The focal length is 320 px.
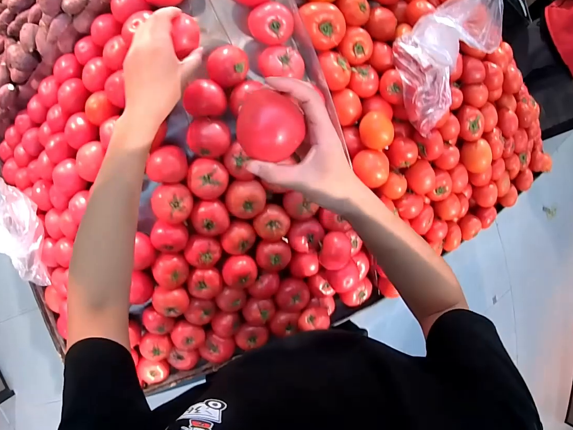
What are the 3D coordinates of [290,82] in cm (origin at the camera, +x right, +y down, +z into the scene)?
(0.8, -12.3, 28.4)

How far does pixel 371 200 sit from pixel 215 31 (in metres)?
0.35

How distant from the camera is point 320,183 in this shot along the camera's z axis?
326 mm

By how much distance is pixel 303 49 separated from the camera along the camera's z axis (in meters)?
0.46

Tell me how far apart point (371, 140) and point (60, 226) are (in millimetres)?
619

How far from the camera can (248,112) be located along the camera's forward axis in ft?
0.96

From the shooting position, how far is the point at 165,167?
454 mm

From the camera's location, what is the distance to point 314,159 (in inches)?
12.43

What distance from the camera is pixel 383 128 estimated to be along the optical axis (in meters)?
0.51

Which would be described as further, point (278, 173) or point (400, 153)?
point (400, 153)

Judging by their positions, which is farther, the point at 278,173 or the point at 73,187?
the point at 73,187

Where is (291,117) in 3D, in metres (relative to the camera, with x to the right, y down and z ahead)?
(0.007, -0.093, 0.301)

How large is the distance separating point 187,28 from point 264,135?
20.5 cm

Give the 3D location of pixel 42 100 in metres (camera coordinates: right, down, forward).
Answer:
(-0.487, -0.242, 0.484)

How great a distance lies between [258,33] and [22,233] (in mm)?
565

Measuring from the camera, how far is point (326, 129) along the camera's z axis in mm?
309

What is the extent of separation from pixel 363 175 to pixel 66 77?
0.58 meters

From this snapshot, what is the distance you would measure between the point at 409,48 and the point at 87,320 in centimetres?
62.0

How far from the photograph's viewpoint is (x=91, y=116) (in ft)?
1.49

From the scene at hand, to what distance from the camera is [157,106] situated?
343 millimetres
